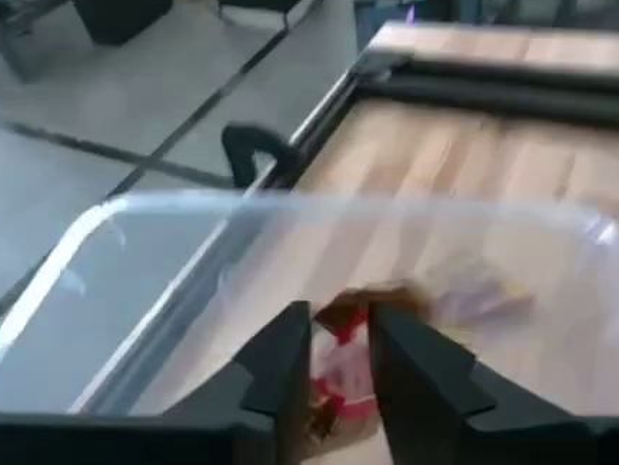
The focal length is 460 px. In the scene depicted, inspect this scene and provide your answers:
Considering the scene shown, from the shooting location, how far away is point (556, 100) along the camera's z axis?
1.491 feet

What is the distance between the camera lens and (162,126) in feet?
7.954

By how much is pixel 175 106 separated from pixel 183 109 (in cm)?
7.8

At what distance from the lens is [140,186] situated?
208.8cm

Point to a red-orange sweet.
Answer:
(338, 356)

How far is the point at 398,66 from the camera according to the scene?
547mm

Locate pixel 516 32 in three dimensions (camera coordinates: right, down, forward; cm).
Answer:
(25.3, -24.5, 57.2)

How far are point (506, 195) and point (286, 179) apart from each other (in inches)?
7.83

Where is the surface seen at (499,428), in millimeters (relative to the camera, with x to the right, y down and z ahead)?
(21, 22, 51)

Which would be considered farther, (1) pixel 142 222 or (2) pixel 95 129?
(2) pixel 95 129

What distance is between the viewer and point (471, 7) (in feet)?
4.948

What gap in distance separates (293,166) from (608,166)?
278mm

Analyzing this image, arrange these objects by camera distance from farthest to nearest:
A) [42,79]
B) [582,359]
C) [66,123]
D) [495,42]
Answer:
[42,79], [66,123], [495,42], [582,359]

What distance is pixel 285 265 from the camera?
1.268 ft

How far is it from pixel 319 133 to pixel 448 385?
1.442 ft

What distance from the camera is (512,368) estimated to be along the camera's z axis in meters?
0.296

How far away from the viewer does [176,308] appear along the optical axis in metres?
0.365

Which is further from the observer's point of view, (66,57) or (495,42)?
(66,57)
